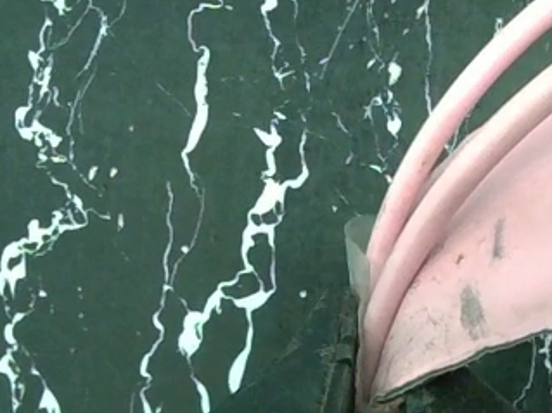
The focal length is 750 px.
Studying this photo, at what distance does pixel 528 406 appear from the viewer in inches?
11.01

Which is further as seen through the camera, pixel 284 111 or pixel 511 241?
pixel 284 111

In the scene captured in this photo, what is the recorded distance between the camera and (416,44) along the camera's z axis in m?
0.307

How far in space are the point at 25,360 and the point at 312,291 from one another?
0.517 feet

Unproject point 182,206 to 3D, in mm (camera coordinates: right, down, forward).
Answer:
(-41, 0, 352)

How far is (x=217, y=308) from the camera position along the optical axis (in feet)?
1.122

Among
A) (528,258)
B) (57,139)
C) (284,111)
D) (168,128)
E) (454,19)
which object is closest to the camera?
(528,258)

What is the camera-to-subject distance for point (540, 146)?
0.108 metres

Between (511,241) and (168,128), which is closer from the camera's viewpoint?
(511,241)

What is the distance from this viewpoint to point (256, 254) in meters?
0.335

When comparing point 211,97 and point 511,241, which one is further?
point 211,97

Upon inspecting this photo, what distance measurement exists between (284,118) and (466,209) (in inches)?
8.95

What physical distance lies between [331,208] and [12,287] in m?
0.174

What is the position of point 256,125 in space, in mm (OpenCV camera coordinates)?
(-7, -36, 338)

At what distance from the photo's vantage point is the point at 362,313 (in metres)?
0.113

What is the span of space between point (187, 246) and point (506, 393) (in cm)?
15.6

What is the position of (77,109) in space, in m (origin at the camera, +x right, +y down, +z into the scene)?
(-0.094, -0.047, 0.381)

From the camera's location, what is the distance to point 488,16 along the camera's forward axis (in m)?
0.294

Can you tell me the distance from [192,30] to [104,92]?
54 millimetres

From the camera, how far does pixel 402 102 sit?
30.9cm

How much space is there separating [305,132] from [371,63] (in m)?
0.041

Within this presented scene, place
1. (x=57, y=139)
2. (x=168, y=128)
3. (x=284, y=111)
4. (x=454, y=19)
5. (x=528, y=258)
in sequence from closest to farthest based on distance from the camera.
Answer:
(x=528, y=258)
(x=454, y=19)
(x=284, y=111)
(x=168, y=128)
(x=57, y=139)

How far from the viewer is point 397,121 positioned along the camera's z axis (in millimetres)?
309
